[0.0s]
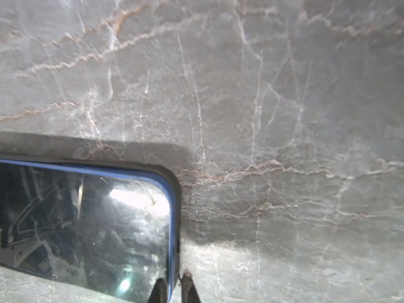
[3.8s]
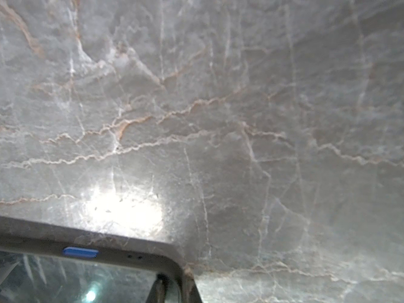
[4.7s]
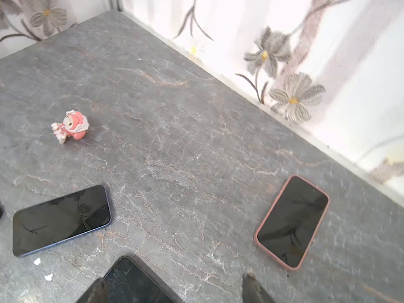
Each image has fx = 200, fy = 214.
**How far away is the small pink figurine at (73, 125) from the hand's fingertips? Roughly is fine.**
357 mm

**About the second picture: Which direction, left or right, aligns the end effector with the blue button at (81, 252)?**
left

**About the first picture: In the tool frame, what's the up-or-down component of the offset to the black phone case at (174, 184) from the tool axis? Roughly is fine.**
up 38 mm

